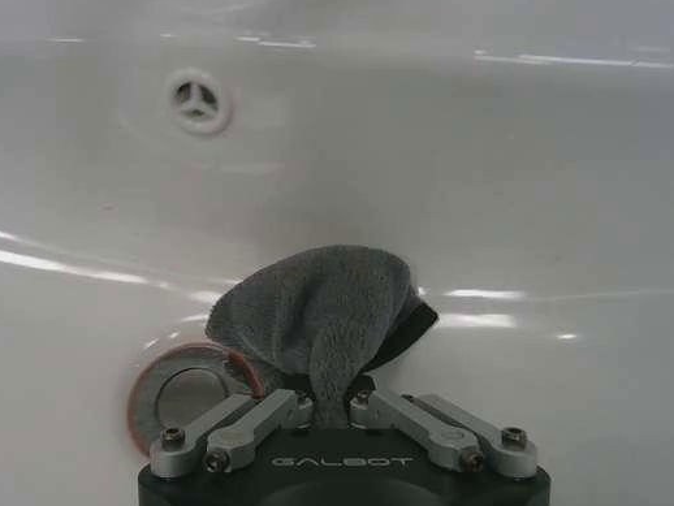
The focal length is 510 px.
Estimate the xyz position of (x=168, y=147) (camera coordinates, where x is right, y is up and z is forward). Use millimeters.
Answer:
(-76, 47, 225)

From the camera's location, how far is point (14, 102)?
0.226 meters

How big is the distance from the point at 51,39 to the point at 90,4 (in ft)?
0.074

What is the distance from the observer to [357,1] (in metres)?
0.206

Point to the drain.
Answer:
(178, 394)

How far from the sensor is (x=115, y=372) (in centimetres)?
24.0

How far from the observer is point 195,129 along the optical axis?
0.217 metres

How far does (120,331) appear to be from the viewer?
248 mm

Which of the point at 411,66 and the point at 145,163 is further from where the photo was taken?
the point at 145,163

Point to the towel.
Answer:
[318, 316]

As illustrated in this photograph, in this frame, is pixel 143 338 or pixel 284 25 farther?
pixel 143 338

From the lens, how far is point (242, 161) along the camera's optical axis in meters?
0.223

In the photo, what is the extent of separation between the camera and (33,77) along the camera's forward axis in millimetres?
216

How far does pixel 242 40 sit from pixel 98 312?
6.07 inches

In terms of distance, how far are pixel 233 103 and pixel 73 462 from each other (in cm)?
18.2

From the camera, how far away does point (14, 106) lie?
0.227 meters

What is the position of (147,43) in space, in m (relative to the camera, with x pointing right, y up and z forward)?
(-0.076, 0.084, 0.199)

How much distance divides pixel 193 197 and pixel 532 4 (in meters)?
0.163
